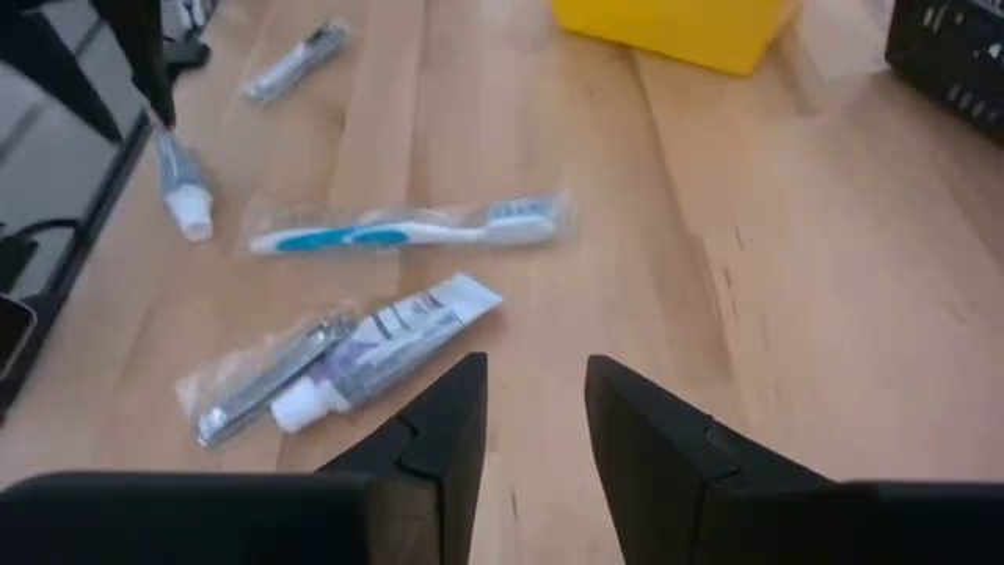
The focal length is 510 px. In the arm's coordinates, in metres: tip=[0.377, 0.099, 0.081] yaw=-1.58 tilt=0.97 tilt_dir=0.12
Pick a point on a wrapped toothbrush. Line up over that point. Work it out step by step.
Wrapped toothbrush: at (410, 228)
Where the gripper would land: (575, 479)
Gap right in the image ≈ -0.070 m
Gap up in the image ≈ 0.119 m
Image right, in the arm's axes = (cos(yaw), sin(yaw)) = (cos(-1.58), sin(-1.58)) = (-0.009, -1.000)
Image up, in the arm's axes = (-sin(yaw), cos(yaw)) = (1.000, -0.009)
Move = gap right × image right + gap up × image up = -0.070 × (-0.009, -1.000) + 0.119 × (1.000, -0.009) = (0.120, 0.069) m
New position = tip + move = (0.377, 0.099) + (0.120, 0.069) = (0.497, 0.168) m
Length of the move = √(0.120² + 0.069²) = 0.138 m
Lined up before the move (within 0.02 m)? 0.138 ≥ 0.02, so no
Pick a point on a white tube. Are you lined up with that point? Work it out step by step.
White tube: at (385, 339)
Where the gripper would land: (575, 479)
Gap right in the image ≈ -0.073 m
Gap up in the image ≈ 0.054 m
Image right, in the arm's axes = (cos(yaw), sin(yaw)) = (cos(-1.58), sin(-1.58)) = (-0.009, -1.000)
Image up, in the arm's axes = (-sin(yaw), cos(yaw)) = (1.000, -0.009)
Move = gap right × image right + gap up × image up = -0.073 × (-0.009, -1.000) + 0.054 × (1.000, -0.009) = (0.055, 0.073) m
New position = tip + move = (0.377, 0.099) + (0.055, 0.073) = (0.432, 0.172) m
Length of the move = √(0.055² + 0.073²) = 0.091 m
Lined up (within 0.02 m)? 0.091 ≥ 0.02, so no
